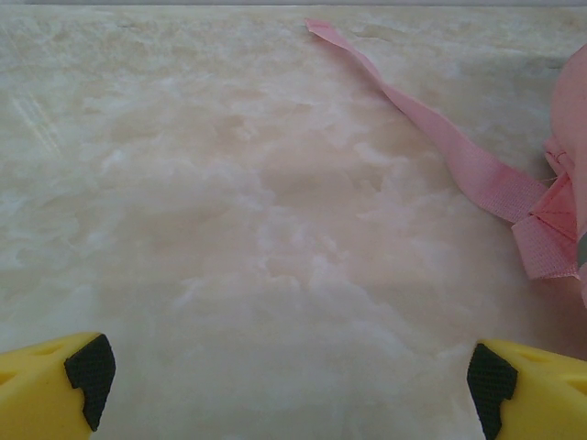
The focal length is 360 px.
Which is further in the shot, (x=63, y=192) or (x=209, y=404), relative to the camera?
(x=63, y=192)

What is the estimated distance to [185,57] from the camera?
11.45 inches

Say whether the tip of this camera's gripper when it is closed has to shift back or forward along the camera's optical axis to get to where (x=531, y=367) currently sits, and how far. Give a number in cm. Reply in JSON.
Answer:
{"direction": "back", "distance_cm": 2.0}

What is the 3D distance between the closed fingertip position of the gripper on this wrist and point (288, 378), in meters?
0.058

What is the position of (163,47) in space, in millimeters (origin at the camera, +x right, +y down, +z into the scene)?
(-104, -148, 301)

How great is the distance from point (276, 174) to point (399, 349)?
11.5 centimetres

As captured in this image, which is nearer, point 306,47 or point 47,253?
point 47,253

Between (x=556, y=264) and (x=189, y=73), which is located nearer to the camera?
(x=556, y=264)

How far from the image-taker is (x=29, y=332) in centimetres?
15.4

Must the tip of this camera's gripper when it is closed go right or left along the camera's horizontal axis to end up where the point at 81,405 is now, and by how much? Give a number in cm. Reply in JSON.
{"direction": "left", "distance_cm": 4.8}

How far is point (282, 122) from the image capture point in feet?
0.791

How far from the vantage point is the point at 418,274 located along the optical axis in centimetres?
17.3

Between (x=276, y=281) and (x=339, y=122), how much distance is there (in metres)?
0.126

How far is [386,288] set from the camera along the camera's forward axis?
0.168 meters

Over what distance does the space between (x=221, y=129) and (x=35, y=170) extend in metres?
0.113

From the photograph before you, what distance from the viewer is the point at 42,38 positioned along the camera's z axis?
311 mm

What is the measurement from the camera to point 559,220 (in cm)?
16.1

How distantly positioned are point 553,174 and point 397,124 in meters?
0.097

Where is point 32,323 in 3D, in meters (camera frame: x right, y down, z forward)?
(-0.112, 0.044, 0.157)

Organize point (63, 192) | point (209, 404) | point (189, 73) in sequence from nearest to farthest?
point (209, 404) < point (63, 192) < point (189, 73)

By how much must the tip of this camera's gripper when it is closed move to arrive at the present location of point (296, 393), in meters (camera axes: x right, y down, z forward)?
(0.003, 0.033, 0.047)

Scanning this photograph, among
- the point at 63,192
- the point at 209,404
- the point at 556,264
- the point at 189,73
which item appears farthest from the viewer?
the point at 189,73

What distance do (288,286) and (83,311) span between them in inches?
3.64

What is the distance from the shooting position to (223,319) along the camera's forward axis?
0.520 ft

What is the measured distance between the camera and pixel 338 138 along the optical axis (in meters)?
0.231

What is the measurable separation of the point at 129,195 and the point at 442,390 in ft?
0.593

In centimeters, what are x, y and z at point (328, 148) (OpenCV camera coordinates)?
(2.6, -4.7, 22.6)
